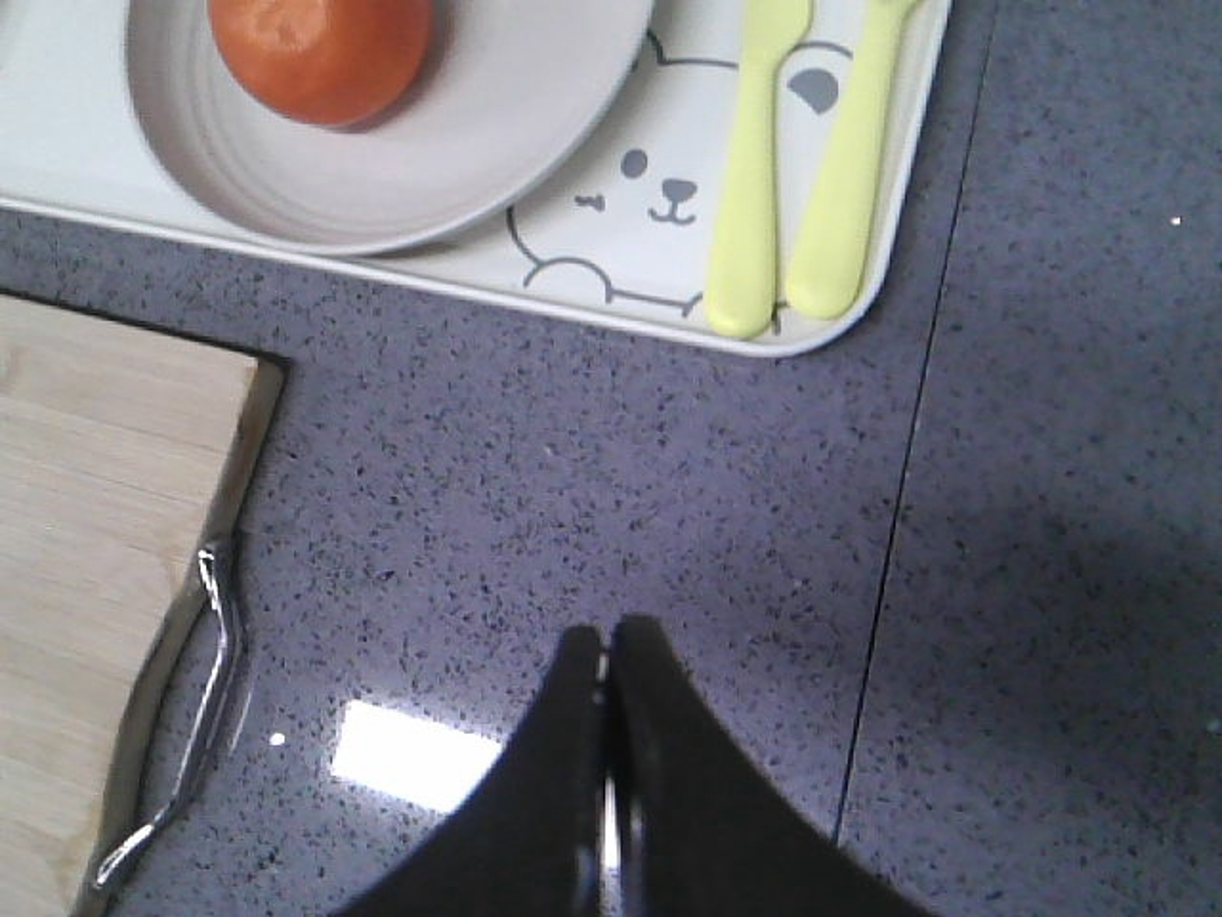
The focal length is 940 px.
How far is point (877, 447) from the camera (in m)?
0.283
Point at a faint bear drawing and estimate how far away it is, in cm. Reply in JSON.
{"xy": [617, 228], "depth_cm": 31.3}
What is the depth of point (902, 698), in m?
0.267
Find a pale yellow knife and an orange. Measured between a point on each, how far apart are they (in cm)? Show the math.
Pale yellow knife: pixel (739, 287), depth ~ 29.4 cm
Orange: pixel (325, 62), depth ~ 29.6 cm
Difference across the image ~ 14.7 cm
Depth difference = 29.6 - 29.4 = 0.2 cm
Distance = sqrt(difference across the image**2 + depth difference**2) = sqrt(14.7**2 + 0.2**2) = 14.7 cm
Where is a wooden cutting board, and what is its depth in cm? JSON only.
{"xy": [134, 428], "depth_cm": 32.0}
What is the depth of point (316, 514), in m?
0.318
